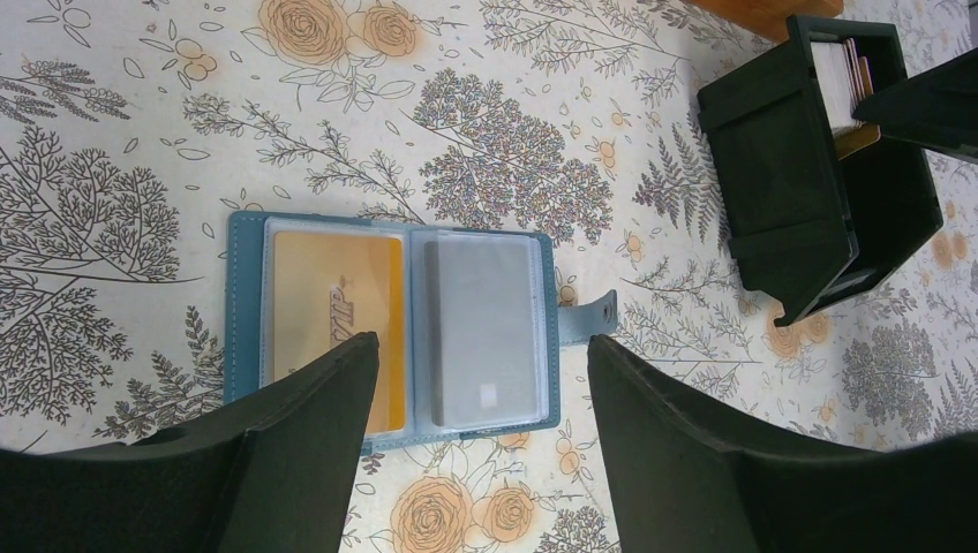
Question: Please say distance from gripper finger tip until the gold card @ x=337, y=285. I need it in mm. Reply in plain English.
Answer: Straight-line range from the fingertips to the gold card @ x=337, y=285: 90 millimeters.

